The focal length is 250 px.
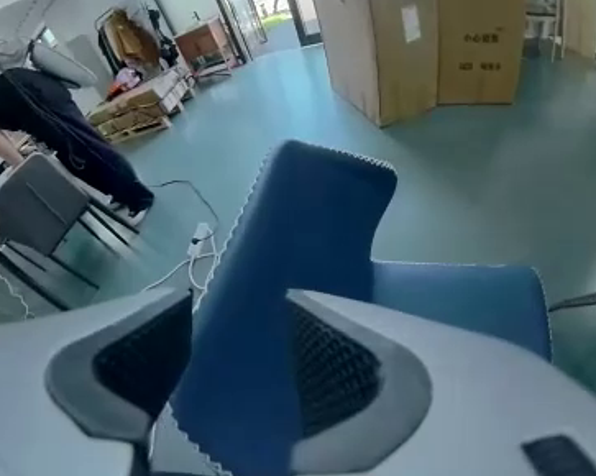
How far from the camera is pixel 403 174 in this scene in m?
1.29

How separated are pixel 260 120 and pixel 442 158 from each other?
1414 millimetres

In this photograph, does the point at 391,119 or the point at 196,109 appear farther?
the point at 196,109

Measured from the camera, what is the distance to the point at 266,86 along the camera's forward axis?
2.31 meters

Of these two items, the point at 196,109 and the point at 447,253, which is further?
the point at 196,109

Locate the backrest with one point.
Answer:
(286, 255)

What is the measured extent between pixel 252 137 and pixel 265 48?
7.806 ft

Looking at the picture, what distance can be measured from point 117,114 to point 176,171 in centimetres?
154.2

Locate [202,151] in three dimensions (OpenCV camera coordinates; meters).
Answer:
(-0.780, -0.698, 1.844)

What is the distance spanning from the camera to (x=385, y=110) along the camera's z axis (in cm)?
139.3

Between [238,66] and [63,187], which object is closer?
[63,187]

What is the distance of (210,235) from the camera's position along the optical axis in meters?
1.31

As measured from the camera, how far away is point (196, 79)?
2.98 meters

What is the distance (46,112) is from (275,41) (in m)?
3.32

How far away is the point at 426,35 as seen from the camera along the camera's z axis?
1070 mm

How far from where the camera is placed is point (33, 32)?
71.48 inches

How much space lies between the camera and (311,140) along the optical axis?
160.9 cm

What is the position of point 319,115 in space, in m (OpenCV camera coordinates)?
(0.193, -0.921, 1.757)
